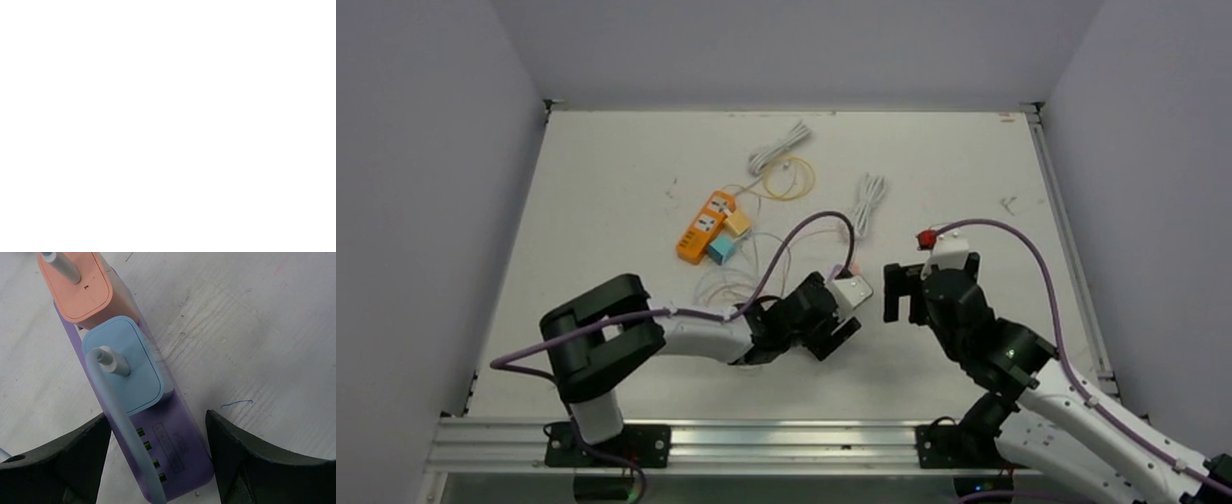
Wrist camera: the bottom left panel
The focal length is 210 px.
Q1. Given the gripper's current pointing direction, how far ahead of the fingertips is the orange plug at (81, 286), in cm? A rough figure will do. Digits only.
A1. 1

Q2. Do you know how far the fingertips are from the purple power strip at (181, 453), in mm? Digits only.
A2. 36

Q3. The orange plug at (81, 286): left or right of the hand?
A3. left

